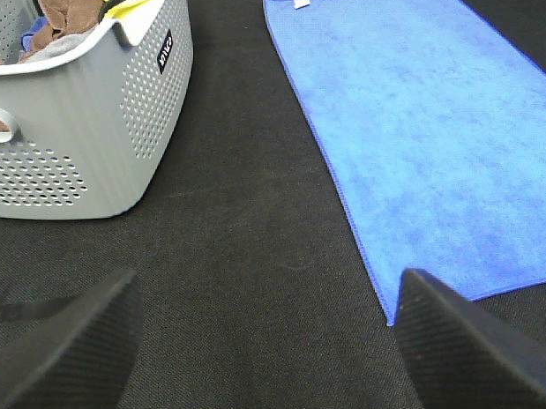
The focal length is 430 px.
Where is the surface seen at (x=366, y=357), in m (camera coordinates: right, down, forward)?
(0.075, 0.123, 0.360)

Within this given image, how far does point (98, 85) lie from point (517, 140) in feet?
1.510

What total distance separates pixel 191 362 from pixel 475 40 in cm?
60.2

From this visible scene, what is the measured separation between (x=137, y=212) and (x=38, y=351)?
1.268 feet

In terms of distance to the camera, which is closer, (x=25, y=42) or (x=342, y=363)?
(x=342, y=363)

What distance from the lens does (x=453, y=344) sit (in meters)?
0.092

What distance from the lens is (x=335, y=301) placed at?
1.278ft

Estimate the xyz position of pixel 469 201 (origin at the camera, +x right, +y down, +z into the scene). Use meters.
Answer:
(0.205, -0.004, 0.460)

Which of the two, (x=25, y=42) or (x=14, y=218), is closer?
(x=14, y=218)

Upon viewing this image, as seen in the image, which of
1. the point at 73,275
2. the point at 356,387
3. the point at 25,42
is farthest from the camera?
the point at 25,42

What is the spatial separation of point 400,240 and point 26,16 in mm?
581

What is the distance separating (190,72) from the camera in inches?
23.10

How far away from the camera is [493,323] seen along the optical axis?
0.091 metres

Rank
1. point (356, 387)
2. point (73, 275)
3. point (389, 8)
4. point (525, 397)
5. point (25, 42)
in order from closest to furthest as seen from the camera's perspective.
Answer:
point (525, 397) → point (356, 387) → point (73, 275) → point (25, 42) → point (389, 8)

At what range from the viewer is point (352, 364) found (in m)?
0.356

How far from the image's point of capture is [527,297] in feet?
1.286

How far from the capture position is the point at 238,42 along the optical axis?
2.142ft

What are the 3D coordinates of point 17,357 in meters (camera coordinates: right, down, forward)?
(-0.044, 0.026, 0.076)

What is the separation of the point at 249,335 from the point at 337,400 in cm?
8.5

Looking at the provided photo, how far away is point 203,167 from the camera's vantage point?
491 mm

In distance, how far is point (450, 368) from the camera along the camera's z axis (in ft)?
0.308

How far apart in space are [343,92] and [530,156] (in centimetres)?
23.2

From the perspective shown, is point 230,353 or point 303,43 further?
point 303,43
